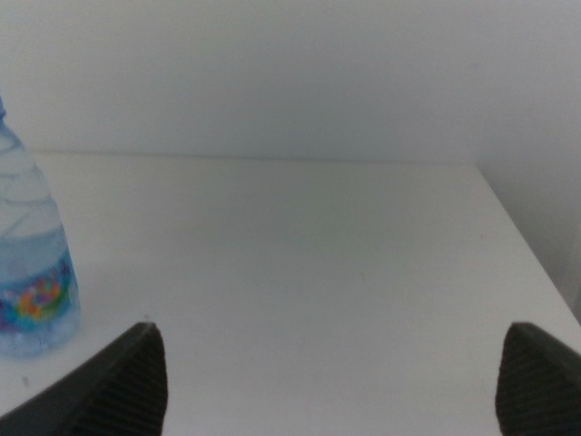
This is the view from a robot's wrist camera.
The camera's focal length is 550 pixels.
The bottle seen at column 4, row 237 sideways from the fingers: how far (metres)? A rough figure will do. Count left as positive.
+0.18
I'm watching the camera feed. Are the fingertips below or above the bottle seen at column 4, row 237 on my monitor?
below
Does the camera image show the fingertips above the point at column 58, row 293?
no
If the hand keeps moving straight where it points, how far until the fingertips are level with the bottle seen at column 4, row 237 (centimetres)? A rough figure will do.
19
